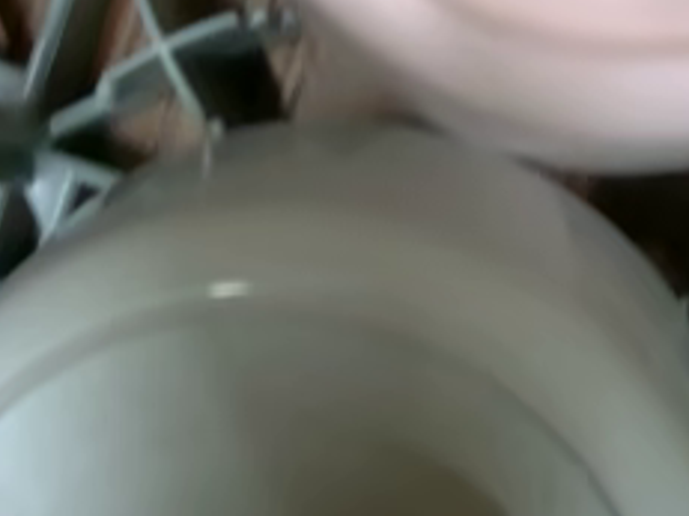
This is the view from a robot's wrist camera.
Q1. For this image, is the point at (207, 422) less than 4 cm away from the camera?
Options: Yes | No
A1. No

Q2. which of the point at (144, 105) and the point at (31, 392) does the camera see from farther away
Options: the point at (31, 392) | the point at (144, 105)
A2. the point at (144, 105)

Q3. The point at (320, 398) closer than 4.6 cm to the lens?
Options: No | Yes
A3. No

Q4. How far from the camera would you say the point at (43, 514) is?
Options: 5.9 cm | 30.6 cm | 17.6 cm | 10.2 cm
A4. 10.2 cm

